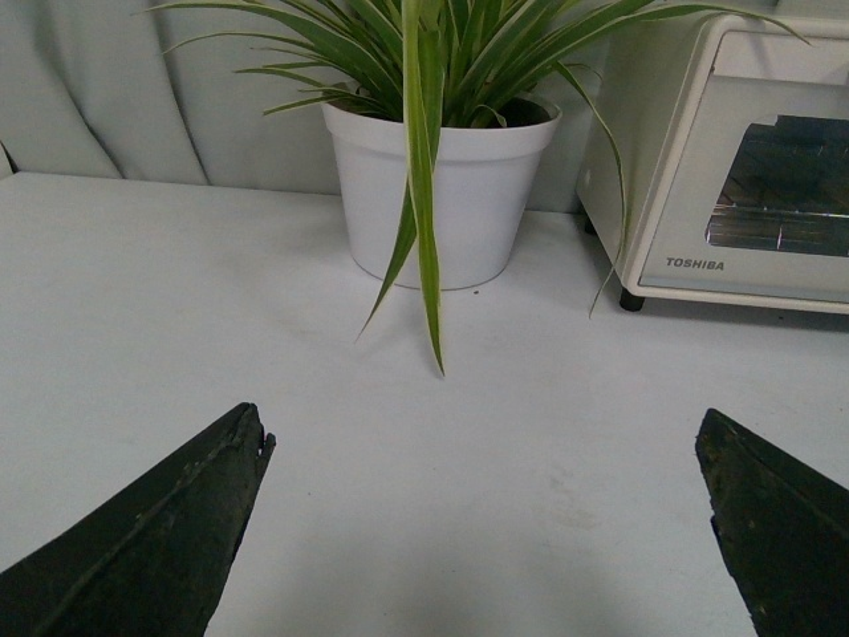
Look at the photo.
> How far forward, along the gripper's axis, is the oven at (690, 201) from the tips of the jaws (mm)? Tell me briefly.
256 mm forward.
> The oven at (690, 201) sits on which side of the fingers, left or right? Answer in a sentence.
I'm going with right.
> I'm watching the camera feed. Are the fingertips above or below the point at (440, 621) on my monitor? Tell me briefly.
In the camera image, the fingertips are above the point at (440, 621).
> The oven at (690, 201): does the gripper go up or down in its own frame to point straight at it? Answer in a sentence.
Shift down.
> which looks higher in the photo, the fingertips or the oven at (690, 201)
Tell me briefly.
In the photo, the oven at (690, 201) appears higher than the fingertips.
